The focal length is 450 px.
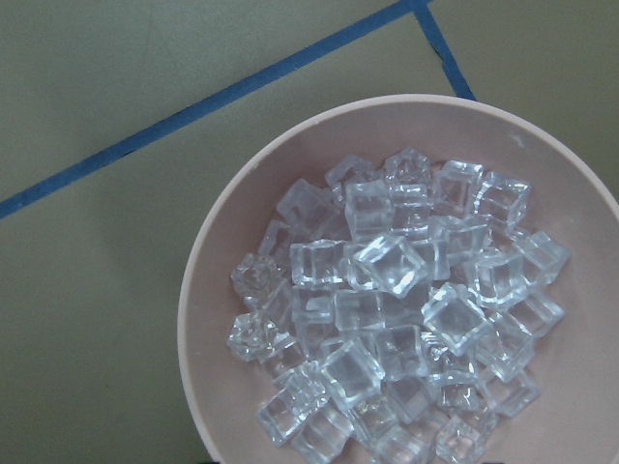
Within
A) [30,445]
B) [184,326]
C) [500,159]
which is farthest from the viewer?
[30,445]

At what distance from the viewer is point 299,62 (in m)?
0.291

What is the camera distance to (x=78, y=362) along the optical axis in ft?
0.945

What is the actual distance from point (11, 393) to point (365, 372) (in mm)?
233

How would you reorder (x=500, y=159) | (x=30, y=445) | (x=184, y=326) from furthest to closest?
(x=30, y=445), (x=500, y=159), (x=184, y=326)

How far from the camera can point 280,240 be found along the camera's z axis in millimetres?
244

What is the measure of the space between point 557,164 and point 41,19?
0.325 m

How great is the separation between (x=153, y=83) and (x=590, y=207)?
0.261m

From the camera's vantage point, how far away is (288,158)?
20.8 cm

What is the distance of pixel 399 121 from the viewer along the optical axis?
8.23 inches

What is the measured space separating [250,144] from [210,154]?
0.027 m

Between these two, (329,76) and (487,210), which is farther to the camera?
(329,76)

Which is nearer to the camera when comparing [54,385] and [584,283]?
[584,283]

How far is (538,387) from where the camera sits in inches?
9.31

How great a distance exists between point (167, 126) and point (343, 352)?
18.2 cm

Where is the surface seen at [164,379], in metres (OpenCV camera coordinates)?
(-0.093, 0.095, 0.287)

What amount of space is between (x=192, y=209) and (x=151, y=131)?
0.189 feet

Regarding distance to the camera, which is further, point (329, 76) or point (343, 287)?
point (329, 76)

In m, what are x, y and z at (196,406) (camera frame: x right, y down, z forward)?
(-0.048, 0.074, 0.188)

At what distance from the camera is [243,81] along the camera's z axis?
11.49 inches

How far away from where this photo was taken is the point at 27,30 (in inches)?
11.66

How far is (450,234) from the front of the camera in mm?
230

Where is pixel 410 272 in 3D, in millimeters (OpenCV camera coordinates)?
(45, 19, 201)
